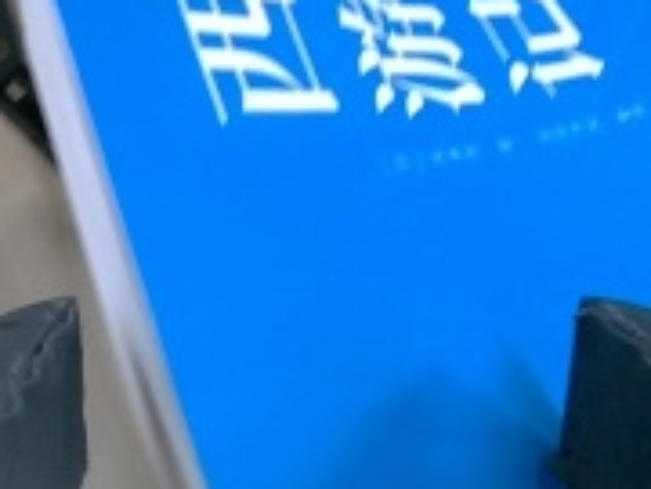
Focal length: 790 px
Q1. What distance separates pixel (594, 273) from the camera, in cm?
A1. 11.4 centimetres

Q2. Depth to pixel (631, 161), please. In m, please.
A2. 0.147 metres

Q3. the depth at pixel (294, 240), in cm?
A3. 11.0 centimetres

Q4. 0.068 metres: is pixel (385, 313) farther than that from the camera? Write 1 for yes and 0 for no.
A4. 1

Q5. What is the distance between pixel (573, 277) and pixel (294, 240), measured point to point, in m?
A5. 0.039 metres

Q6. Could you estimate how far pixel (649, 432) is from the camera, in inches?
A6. 3.1 inches

